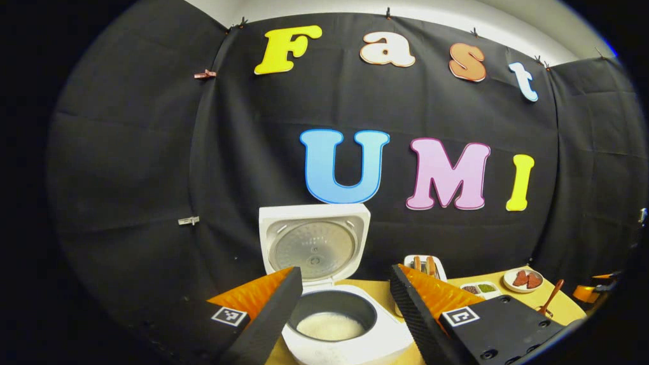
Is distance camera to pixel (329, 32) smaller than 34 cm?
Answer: nope
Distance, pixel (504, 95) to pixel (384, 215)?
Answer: I'd say 86.4 cm.
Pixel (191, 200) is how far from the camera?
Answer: About 77.8 cm from the camera.
